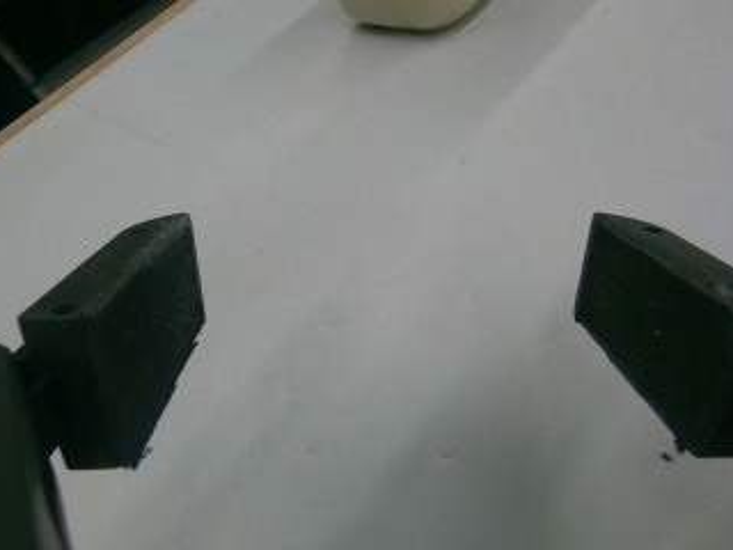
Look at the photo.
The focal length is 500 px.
Q: Depth-wise, which is further back, the surface at 699,493 or the surface at 209,500?
A: surface at 209,500
Q: Where along the depth axis is the surface at 626,438, counting from the camera? In centimeters, please. Digits only.
A: 11.1
Q: What's the depth to the surface at 534,90? In centimeters, please. Digits only.
A: 19.2
